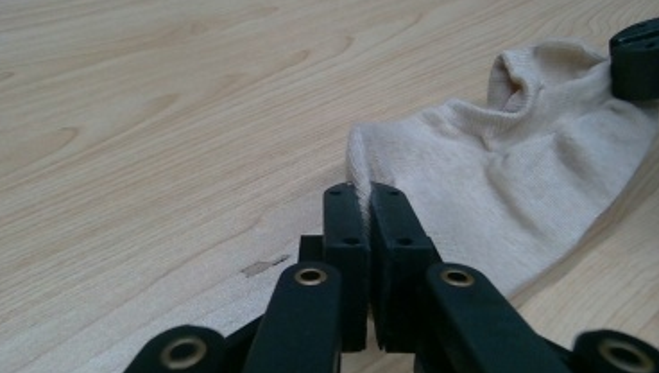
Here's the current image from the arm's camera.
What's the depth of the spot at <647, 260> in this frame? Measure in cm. 16.0 centimeters.
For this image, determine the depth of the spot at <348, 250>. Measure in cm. 8.0 centimeters.
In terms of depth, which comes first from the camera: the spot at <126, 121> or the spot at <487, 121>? The spot at <487, 121>.
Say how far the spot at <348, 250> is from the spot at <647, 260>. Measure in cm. 15.0 centimeters.
